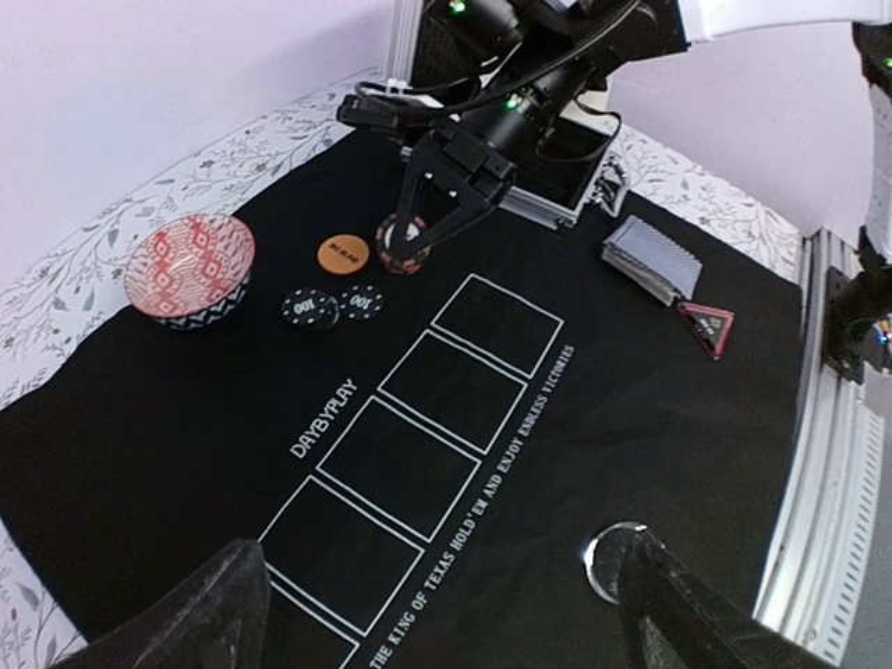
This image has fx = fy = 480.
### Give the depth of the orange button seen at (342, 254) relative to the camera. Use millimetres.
around 434 mm

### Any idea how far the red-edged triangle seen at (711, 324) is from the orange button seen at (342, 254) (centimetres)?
around 36.9 cm

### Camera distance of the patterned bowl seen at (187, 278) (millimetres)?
around 391 mm

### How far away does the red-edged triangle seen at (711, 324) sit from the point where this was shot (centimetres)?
around 42.5 cm

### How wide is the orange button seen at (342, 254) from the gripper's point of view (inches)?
around 1.9 in

